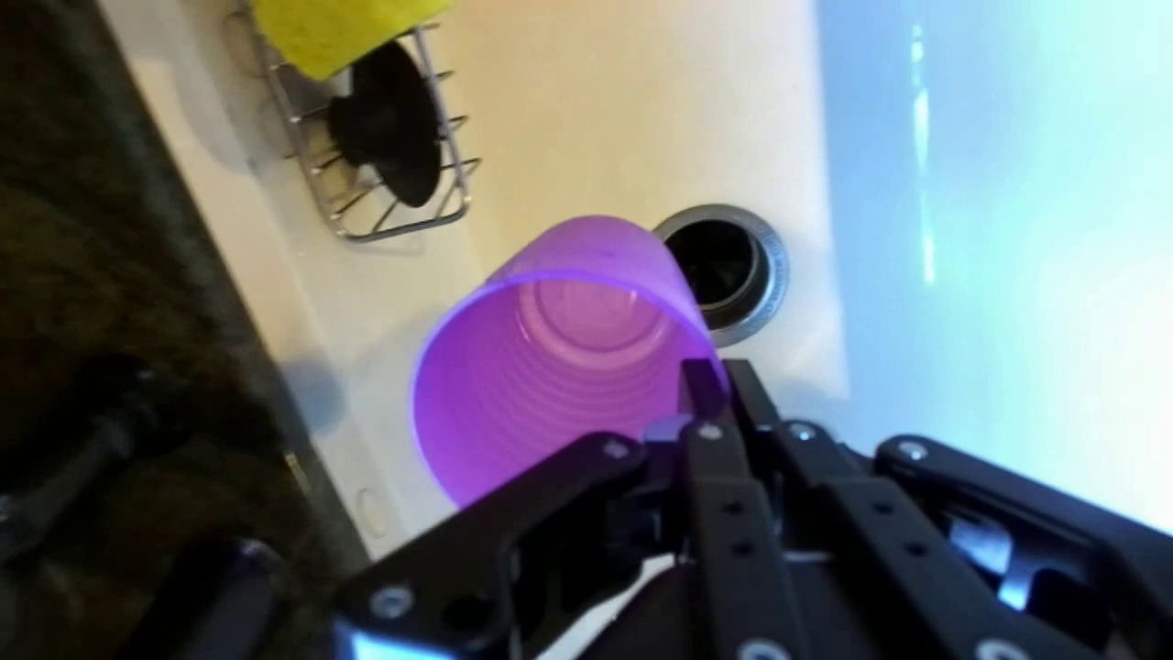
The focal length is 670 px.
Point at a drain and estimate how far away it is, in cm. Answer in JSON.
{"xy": [733, 271], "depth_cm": 50.6}
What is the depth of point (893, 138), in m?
0.444
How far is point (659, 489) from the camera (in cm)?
12.1
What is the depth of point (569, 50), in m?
0.433
